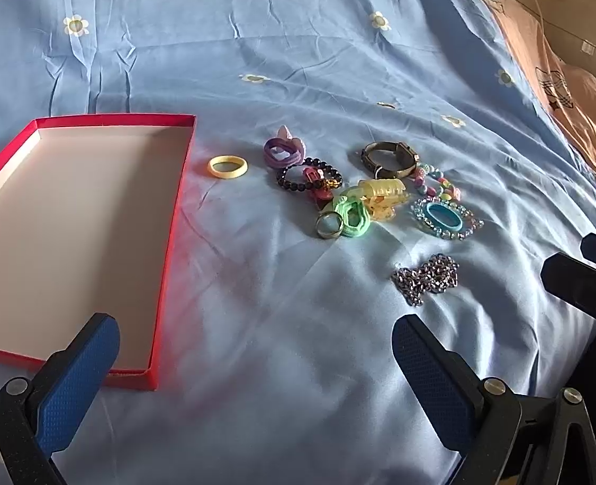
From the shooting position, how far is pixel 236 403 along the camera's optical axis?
0.502ft

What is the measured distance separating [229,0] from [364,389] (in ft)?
2.044

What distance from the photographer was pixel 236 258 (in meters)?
0.224

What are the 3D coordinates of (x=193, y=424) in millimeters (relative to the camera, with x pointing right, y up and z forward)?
(-49, -93, 141)

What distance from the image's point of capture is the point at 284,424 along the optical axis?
5.79 inches

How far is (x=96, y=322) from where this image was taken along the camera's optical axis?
8.9 centimetres

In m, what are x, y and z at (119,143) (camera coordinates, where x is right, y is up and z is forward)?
(-0.195, 0.108, 0.308)

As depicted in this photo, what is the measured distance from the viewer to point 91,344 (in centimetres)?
7.9

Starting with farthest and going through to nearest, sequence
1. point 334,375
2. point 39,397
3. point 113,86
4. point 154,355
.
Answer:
point 113,86 → point 334,375 → point 154,355 → point 39,397

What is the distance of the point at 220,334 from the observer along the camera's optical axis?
183mm

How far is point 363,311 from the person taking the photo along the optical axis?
0.200 metres

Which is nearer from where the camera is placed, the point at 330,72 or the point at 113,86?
the point at 113,86

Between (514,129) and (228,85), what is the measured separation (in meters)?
0.565

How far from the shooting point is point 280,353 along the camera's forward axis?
0.178 m

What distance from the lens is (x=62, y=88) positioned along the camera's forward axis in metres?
0.373

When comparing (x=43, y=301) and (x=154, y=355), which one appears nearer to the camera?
(x=154, y=355)

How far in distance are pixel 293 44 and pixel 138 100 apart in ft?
1.001

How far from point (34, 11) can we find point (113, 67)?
0.194 metres

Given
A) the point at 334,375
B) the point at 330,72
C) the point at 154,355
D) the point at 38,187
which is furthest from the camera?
the point at 330,72

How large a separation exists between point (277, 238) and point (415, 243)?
111 millimetres

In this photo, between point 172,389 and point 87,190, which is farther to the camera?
point 87,190

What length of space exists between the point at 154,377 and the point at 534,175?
1.664 feet

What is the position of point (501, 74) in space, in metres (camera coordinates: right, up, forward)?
(0.475, 0.361, 0.560)
